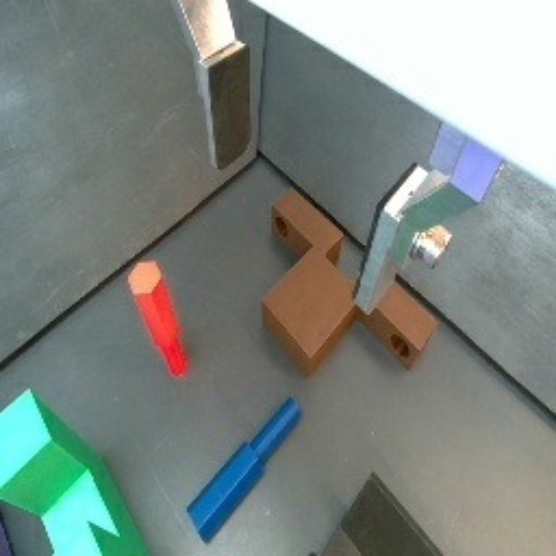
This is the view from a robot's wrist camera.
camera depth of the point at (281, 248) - 371 millimeters
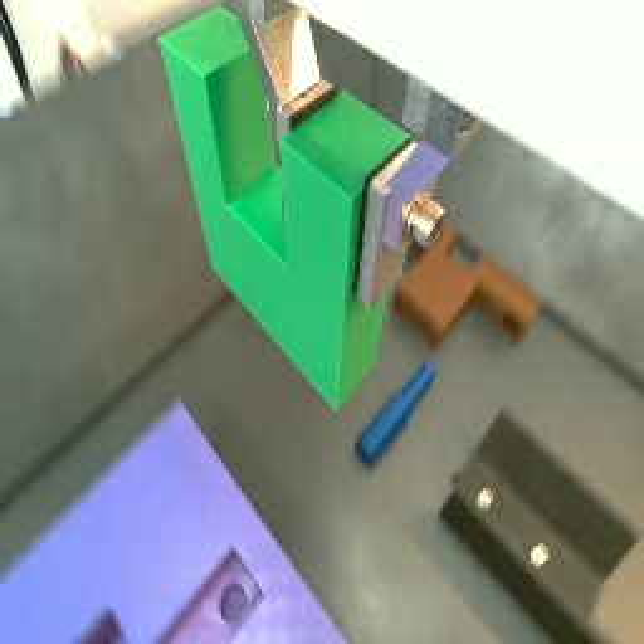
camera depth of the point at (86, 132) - 346 millimeters
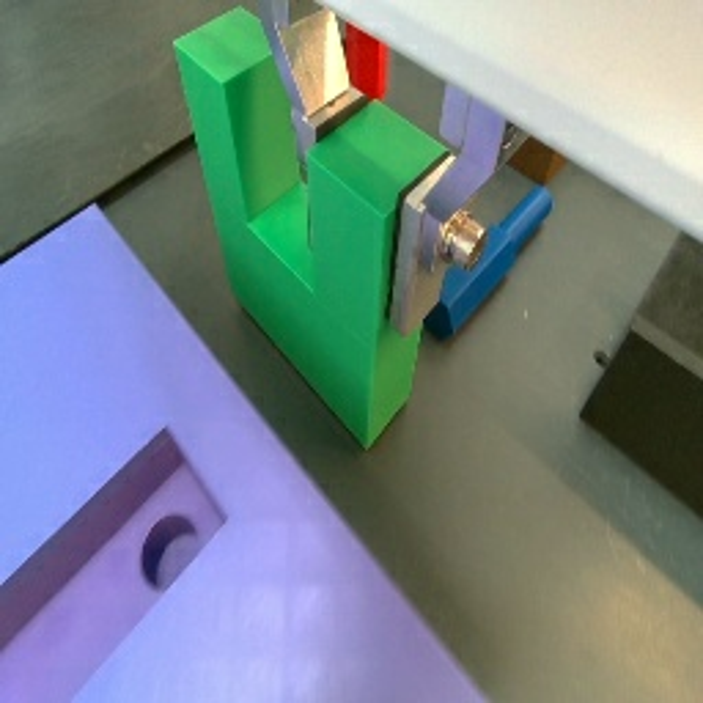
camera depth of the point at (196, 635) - 110 millimeters
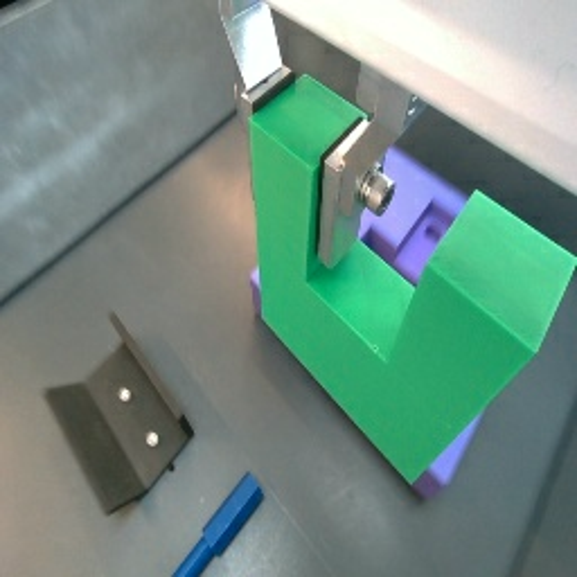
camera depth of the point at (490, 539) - 310 millimeters
